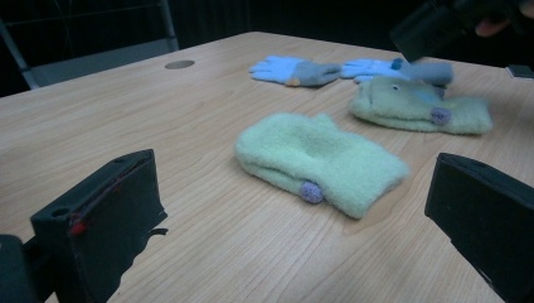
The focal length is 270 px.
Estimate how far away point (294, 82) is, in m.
0.341
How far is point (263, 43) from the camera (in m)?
0.542
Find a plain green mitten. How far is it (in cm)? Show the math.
Pixel: (321, 162)
Endpoints: (251, 126), (387, 191)
Size in pixels = sqrt((387 - 251)**2 + (191 - 126)**2) = 151 px
Physical size ~ 10.7 cm
Depth = focal length * physical size / size in pixels = 270 * 10.7 / 151 = 19.1 cm
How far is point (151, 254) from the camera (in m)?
0.154
